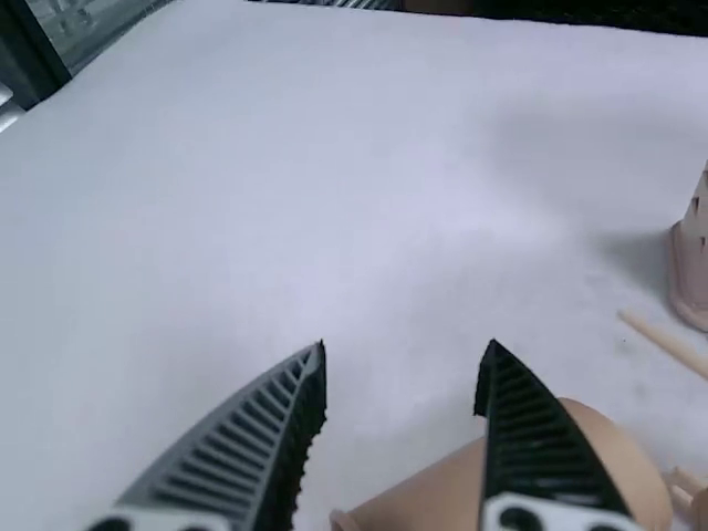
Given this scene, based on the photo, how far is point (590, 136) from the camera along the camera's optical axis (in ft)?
1.02

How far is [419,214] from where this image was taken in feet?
0.95

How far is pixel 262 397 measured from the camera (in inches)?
4.16

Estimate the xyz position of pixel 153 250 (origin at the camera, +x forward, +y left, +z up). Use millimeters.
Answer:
(300, 121, 10)

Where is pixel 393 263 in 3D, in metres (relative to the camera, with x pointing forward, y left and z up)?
(0.269, -0.020, 0.002)

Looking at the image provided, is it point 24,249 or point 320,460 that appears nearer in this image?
point 320,460

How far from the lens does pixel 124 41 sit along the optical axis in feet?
1.59

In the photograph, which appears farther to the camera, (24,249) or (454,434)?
(24,249)

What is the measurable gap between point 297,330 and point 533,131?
199 mm

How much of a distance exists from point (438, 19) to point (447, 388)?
1.120ft

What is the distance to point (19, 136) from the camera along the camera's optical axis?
0.40 meters

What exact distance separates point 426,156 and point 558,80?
118 mm

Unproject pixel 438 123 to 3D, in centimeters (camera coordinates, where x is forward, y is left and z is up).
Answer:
(33.9, -5.7, 9.7)

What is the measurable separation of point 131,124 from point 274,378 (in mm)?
347

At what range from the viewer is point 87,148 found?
378 mm

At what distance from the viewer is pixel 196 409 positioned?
23.2 centimetres

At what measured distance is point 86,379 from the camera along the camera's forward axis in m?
0.25

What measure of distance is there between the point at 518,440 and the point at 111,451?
0.20 meters

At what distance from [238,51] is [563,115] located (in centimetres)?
28.0

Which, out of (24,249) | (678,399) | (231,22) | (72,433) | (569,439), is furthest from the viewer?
(231,22)

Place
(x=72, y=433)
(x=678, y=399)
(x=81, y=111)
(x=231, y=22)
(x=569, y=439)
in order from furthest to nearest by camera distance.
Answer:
1. (x=231, y=22)
2. (x=81, y=111)
3. (x=72, y=433)
4. (x=678, y=399)
5. (x=569, y=439)

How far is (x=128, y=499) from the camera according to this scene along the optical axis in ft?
0.26

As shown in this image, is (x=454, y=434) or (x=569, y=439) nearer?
(x=569, y=439)
